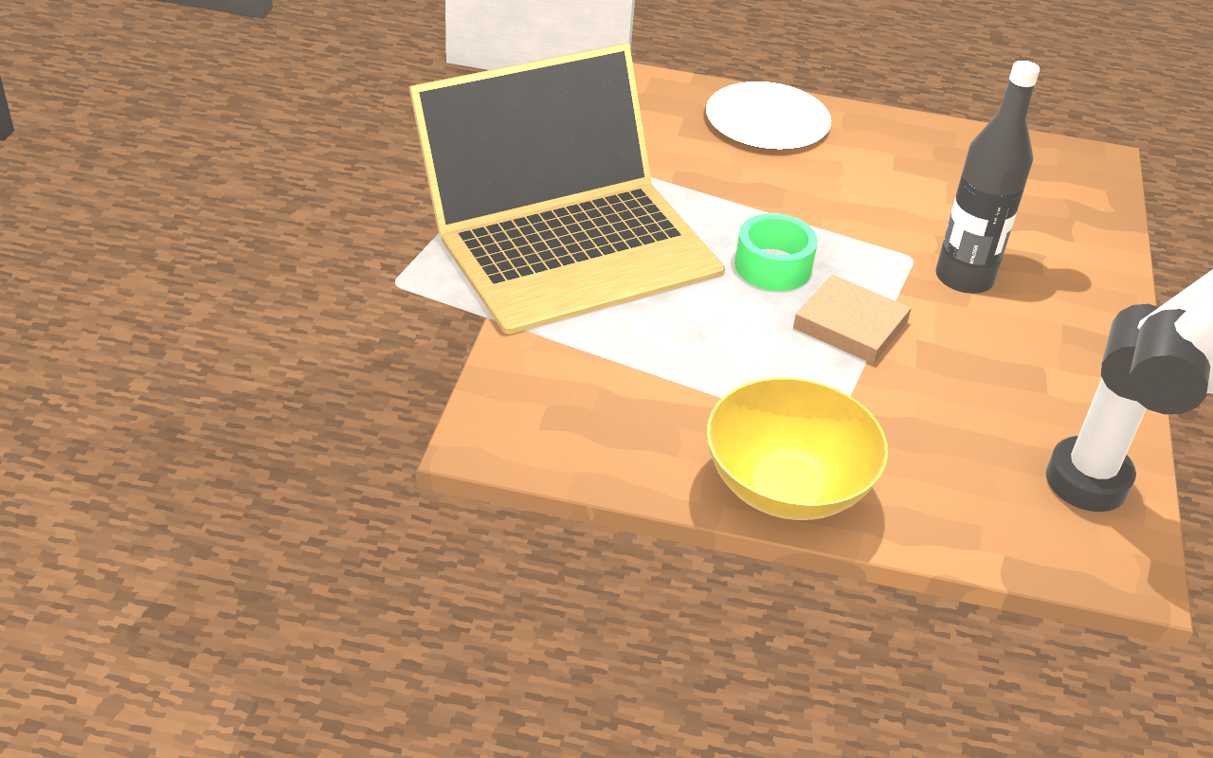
Operator: As seen in the photo, which lies farther from the camera: the point at (468, 331) or the box near (852, 318)?
Robot: The point at (468, 331).
Operator: As seen in the photo, which lies farther from the camera: the laptop near (552, 189) or the bowl near (796, 447)?
Robot: The laptop.
Operator: As seen in the photo, which lies farther from the camera: the point at (850, 337) or the point at (718, 560)?
Robot: The point at (718, 560).
Operator: As seen in the photo, which lies farther from the camera: the point at (476, 756) or the point at (246, 427)?
Robot: The point at (246, 427).
